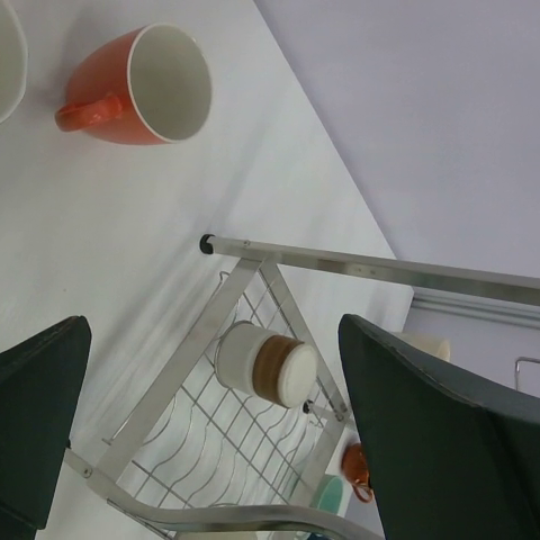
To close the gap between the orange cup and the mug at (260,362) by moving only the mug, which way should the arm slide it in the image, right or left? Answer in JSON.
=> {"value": "left"}
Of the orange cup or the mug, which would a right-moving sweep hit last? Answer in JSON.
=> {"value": "the mug"}
